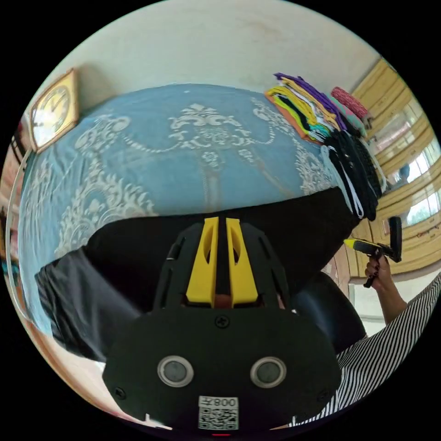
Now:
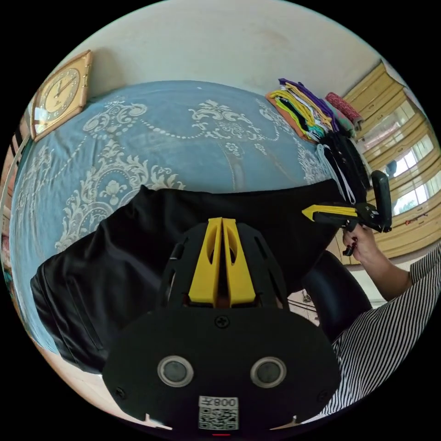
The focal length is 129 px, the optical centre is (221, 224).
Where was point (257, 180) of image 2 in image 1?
[234, 194]
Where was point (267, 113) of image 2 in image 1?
[262, 113]
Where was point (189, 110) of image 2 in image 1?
[168, 119]
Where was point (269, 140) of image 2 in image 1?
[260, 144]
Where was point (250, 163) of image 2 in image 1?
[229, 174]
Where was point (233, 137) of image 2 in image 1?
[214, 144]
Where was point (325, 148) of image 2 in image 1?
[330, 150]
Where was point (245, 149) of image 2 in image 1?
[226, 158]
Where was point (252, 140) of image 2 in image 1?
[237, 146]
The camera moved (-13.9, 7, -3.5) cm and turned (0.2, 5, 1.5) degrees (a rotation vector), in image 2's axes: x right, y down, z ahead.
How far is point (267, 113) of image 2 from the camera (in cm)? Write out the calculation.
Match in image 1: (262, 113)
Lens distortion: too large to triangulate
Depth by eye ≈ 75.6 cm
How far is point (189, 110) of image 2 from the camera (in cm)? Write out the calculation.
Match in image 1: (168, 119)
Lens distortion: too large to triangulate
Depth by eye ≈ 50.1 cm
